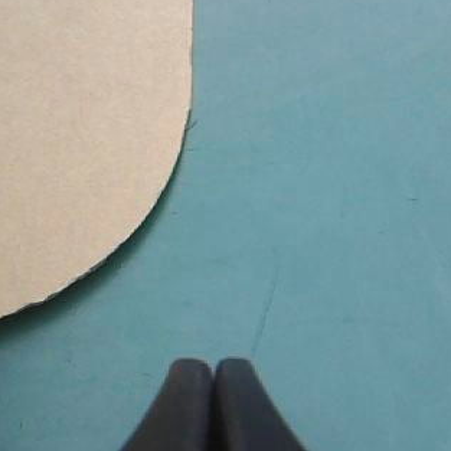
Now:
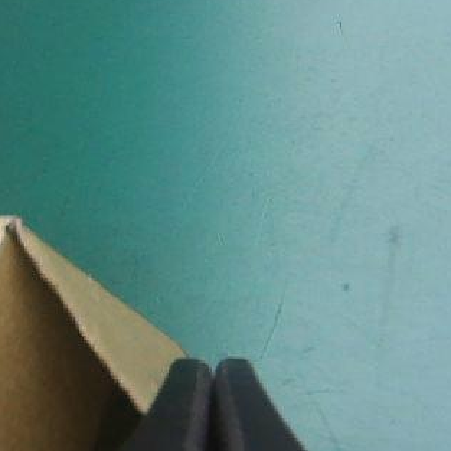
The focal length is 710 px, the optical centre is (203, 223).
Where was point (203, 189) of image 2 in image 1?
out of view
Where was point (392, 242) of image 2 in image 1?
out of view
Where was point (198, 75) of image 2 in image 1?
out of view
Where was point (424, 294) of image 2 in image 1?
out of view
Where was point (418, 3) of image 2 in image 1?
out of view
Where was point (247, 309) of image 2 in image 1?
out of view
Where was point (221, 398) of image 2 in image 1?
on the gripper
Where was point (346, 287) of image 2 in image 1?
out of view
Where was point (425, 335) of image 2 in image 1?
out of view
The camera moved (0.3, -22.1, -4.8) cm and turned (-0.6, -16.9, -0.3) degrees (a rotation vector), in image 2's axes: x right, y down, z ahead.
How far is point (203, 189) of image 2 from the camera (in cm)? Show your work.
Match in image 1: out of view, so can't triangulate
Depth by eye ≈ 41.8 cm
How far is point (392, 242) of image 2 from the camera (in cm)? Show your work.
Match in image 1: out of view, so can't triangulate
Depth by eye ≈ 38.2 cm
